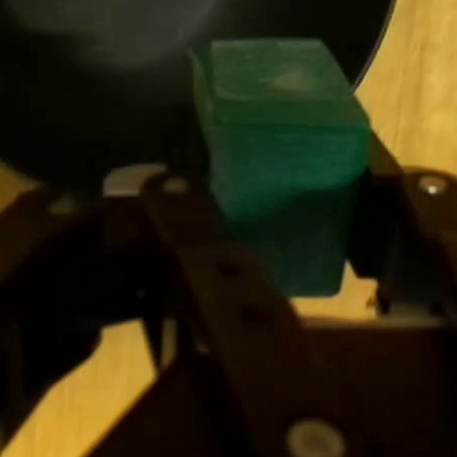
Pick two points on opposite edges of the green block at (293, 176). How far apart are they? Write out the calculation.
Physical size: about 5.7 cm
Edge pixels: (271, 39), (313, 296)
Size in pixels = sqrt((313 - 271)^2 + (296 - 39)^2) = 260 px
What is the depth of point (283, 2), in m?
0.29
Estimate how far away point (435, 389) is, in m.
0.09
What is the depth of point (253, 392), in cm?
7.6
